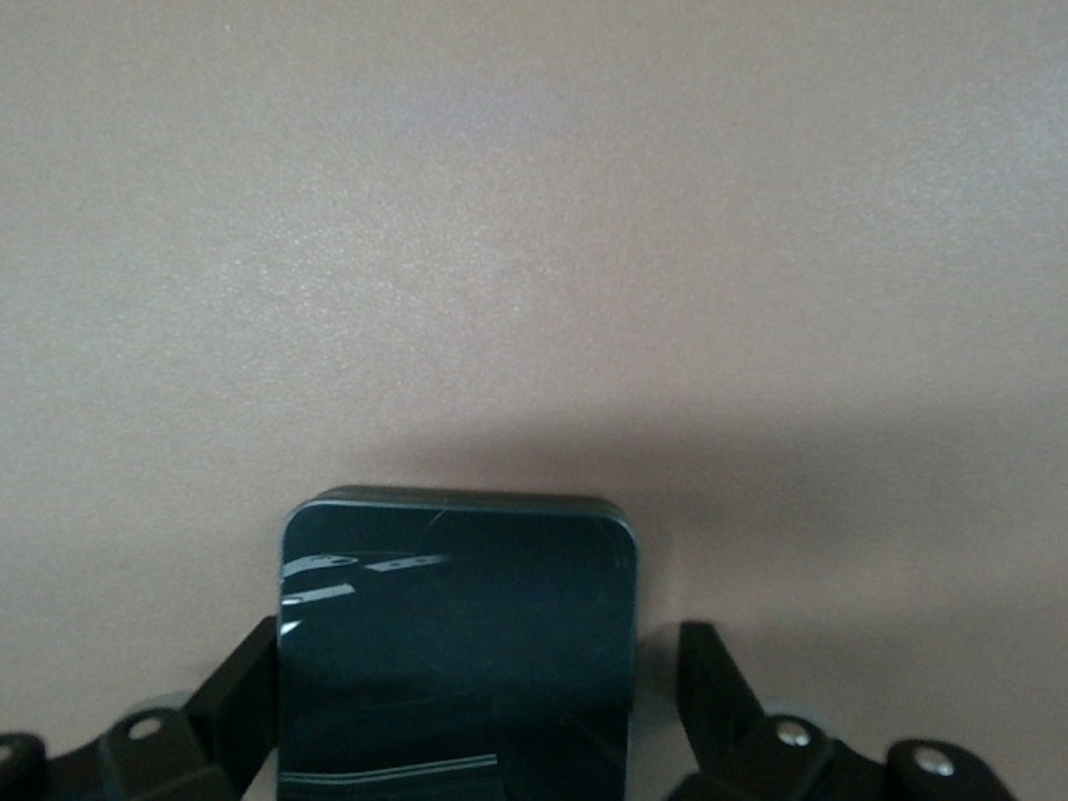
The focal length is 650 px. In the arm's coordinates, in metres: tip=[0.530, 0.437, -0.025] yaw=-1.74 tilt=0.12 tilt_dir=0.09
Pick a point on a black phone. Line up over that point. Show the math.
Black phone: pixel (459, 653)
Going straight down, the gripper lands at: (495, 638)
Offset right in the picture ~ -0.005 m
Offset up in the picture ~ 0.009 m, after correcting for the viewing angle (in raw pixels, the point is below the landing spot)
Picture right, in the arm's axes = (cos(yaw), sin(yaw)) = (cos(-1.74), sin(-1.74)) = (-0.168, -0.986)
Picture up, in the arm's axes = (-sin(yaw), cos(yaw)) = (0.986, -0.168)
Move = offset right * picture right + offset up * picture up = -0.005 * (-0.168, -0.986) + 0.009 * (0.986, -0.168) = (0.010, 0.003) m
New position = tip + move = (0.530, 0.437) + (0.010, 0.003) = (0.540, 0.440) m
Distance to move = sqrt(0.010**2 + 0.003**2) = 0.010 m
Lined up before the move (within 0.02 m)? 0.010 < 0.02, so yes
